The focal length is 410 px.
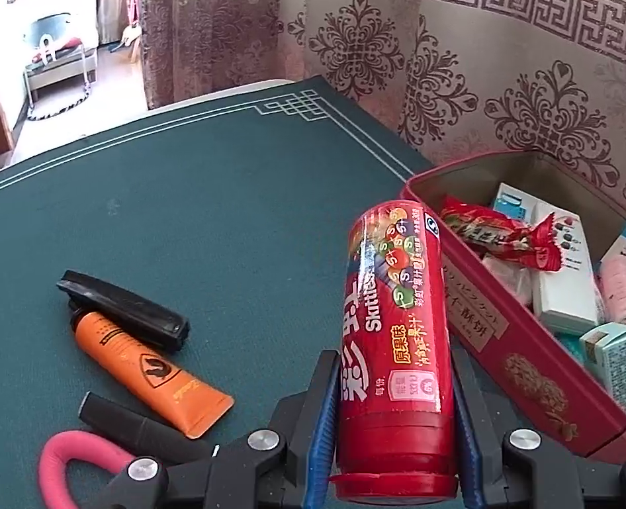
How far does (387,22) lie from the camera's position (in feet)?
1.392

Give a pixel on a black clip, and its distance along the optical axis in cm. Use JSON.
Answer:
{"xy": [124, 310], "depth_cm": 21.8}

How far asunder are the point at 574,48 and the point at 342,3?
10.86 inches

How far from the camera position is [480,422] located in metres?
0.078

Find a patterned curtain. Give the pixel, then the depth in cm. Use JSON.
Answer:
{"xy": [594, 81], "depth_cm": 23.9}

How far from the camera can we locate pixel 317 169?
0.364 metres

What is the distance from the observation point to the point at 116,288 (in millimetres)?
227

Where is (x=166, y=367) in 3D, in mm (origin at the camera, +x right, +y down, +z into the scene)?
(-82, 60, 207)

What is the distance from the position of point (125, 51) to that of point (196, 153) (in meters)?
3.835

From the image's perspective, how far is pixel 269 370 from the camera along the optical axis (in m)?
0.225

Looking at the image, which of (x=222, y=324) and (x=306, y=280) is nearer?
(x=222, y=324)

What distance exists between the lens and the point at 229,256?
0.939ft

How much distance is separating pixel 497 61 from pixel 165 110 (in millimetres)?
363

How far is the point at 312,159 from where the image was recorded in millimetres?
376

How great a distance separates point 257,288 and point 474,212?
0.502 feet

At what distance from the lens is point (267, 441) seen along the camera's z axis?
7.9 cm

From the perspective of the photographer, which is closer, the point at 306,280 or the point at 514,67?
the point at 306,280

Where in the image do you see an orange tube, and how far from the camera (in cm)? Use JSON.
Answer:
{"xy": [143, 365], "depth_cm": 20.2}

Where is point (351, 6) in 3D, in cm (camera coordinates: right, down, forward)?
(3.2, -28.7, 40.9)

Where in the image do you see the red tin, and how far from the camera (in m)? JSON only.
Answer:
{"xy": [535, 372], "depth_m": 0.185}
